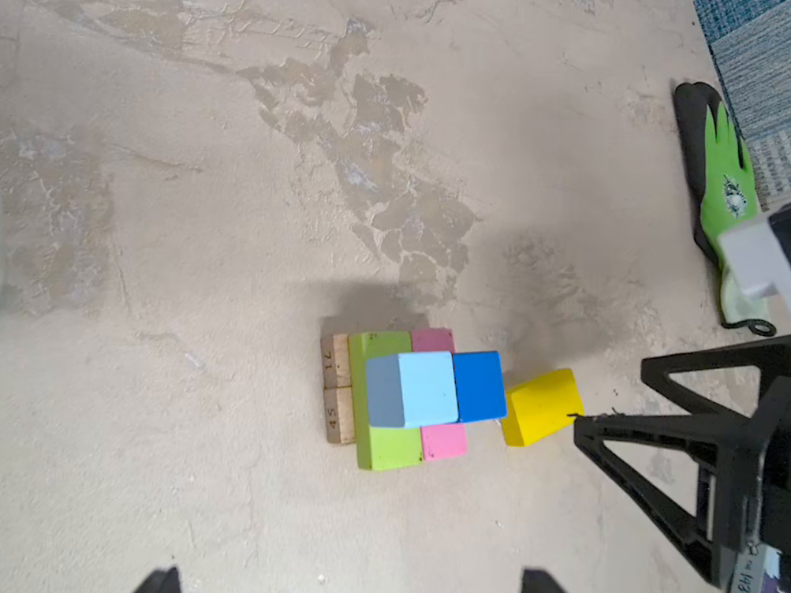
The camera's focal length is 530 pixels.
(1) To get the yellow block at 546,400 sliding away from the light-blue cube at 409,380, which side of it do I hit, right or left, camera view?
Solution: Left.
(2) If you counted objects on each side of the photo's vertical midline, which side's count, right or left, would leave out the yellow block at 546,400?
Solution: Left.
(3) From the wrist camera's view, which side of the dark-blue cube at 478,367 faces toward the gripper: right or left?
Solution: Left.
